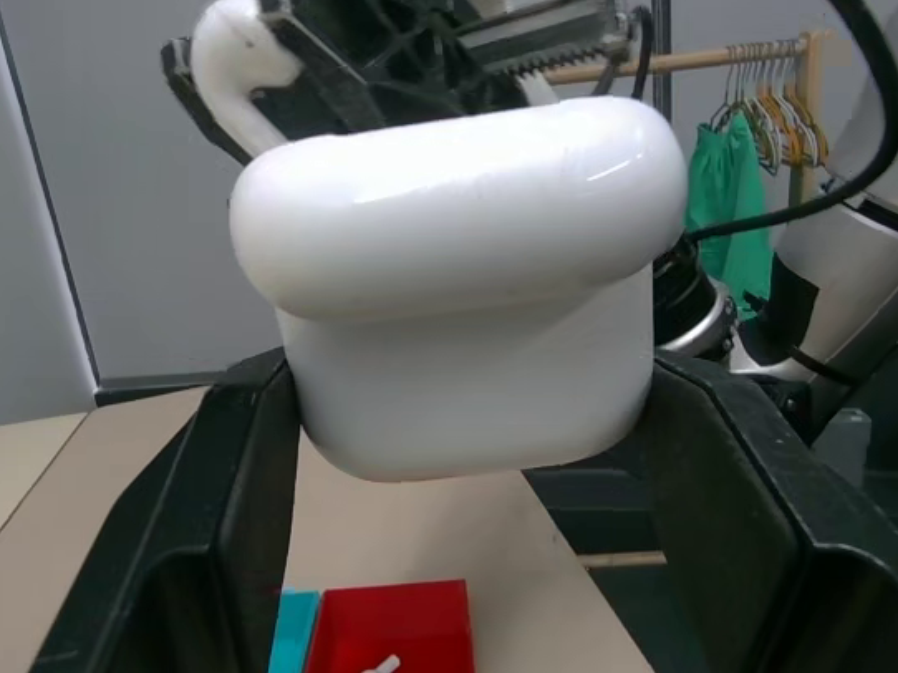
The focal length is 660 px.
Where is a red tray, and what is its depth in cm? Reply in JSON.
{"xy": [358, 634], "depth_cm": 32.8}
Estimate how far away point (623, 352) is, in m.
0.085
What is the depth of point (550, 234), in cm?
6.9
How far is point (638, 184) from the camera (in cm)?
6.9
